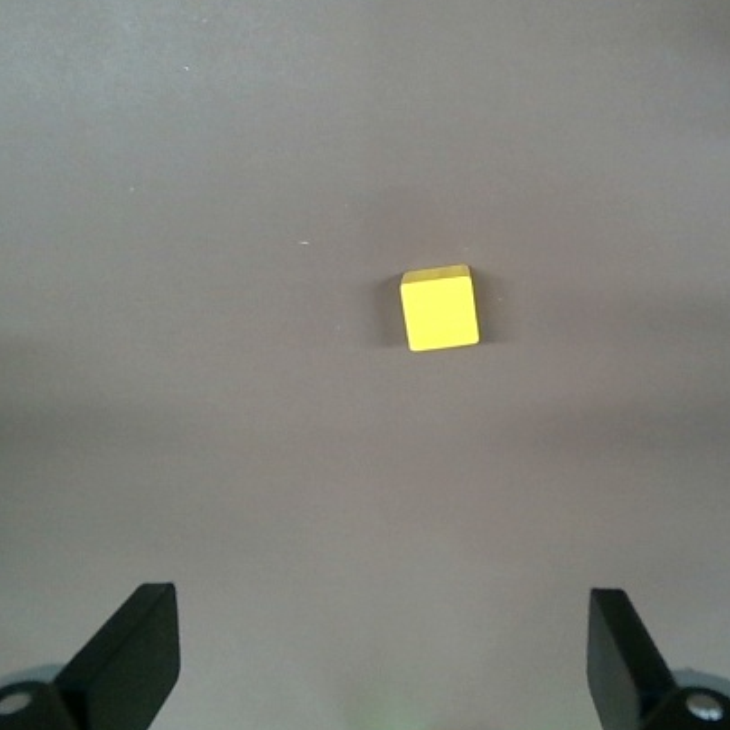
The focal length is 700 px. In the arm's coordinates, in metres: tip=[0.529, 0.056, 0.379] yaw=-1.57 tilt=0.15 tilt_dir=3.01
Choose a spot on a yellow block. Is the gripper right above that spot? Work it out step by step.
Yellow block: at (438, 299)
Spot straight below the gripper: (424, 313)
Gap right in the image: about 0.010 m
Gap up in the image: about 0.010 m
Image right, in the arm's axes = (cos(yaw), sin(yaw)) = (cos(-1.57), sin(-1.57)) = (0.001, -1.000)
Image up, in the arm's axes = (-sin(yaw), cos(yaw)) = (1.000, 0.001)
Move = gap right * image right + gap up * image up = 0.010 * (0.001, -1.000) + 0.010 * (1.000, 0.001) = (0.010, -0.010) m
Goal = tip + move = (0.529, 0.056) + (0.010, -0.010) = (0.539, 0.046) m
Distance to move = sqrt(0.010^2 + (-0.010)^2) = 0.014 m
Lined up (within 0.02 m)? 0.014 < 0.02, so yes
